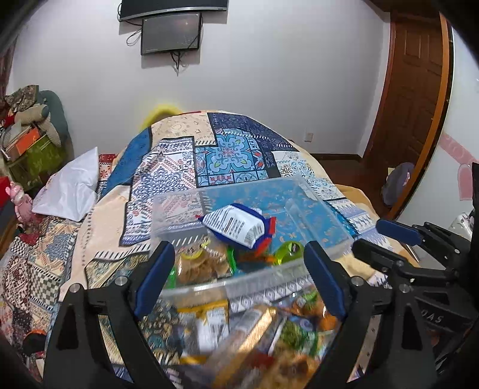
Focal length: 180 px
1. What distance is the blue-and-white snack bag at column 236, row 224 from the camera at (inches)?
Roughly 9.0 in from the viewpoint.
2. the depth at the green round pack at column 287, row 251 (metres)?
Looks like 0.243 m.
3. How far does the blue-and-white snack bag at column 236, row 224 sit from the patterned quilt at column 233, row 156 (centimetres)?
32.2 cm
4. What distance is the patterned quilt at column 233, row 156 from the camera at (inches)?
20.3 in, roughly.
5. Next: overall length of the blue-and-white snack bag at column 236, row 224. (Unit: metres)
around 0.093 m
